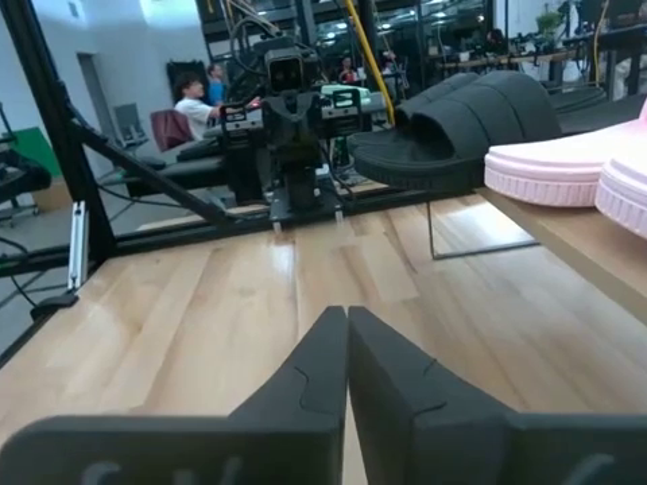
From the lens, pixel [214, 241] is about 30in away.
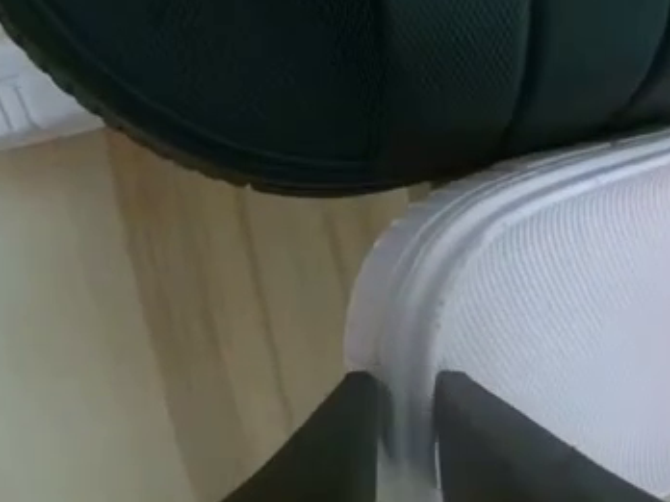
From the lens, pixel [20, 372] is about 10in away.
